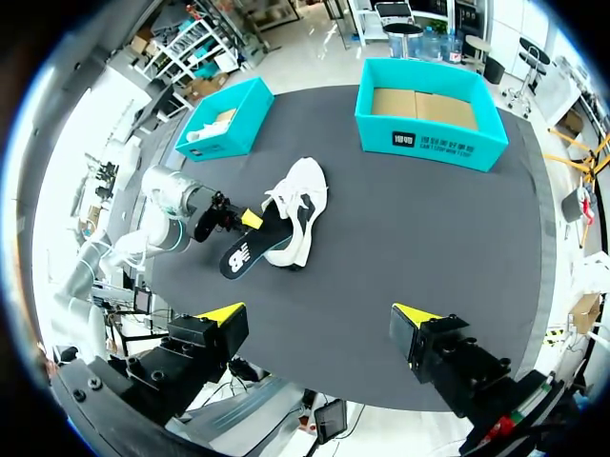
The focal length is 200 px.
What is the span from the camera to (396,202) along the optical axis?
45.5cm

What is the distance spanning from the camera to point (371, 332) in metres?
0.409

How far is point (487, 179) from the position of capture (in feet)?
1.264

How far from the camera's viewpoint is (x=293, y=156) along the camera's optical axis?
57.7 cm

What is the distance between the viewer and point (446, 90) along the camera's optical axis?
1.420ft

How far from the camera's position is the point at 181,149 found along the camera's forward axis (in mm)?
649

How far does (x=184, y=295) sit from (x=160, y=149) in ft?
3.828

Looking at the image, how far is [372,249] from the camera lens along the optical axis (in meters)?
0.450

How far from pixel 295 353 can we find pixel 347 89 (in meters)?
0.858

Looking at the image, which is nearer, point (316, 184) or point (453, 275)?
point (453, 275)

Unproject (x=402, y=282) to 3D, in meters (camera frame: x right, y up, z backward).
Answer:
(0.184, -0.108, -0.413)

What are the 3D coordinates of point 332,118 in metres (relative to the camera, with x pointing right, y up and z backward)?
(0.038, 0.374, -0.570)

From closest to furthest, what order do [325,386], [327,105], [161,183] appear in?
1. [161,183]
2. [325,386]
3. [327,105]

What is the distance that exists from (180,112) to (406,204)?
450.4 cm

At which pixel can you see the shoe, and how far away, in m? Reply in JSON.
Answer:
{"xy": [300, 205], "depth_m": 0.445}

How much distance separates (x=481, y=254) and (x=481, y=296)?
101 mm

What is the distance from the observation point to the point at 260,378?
88.6cm
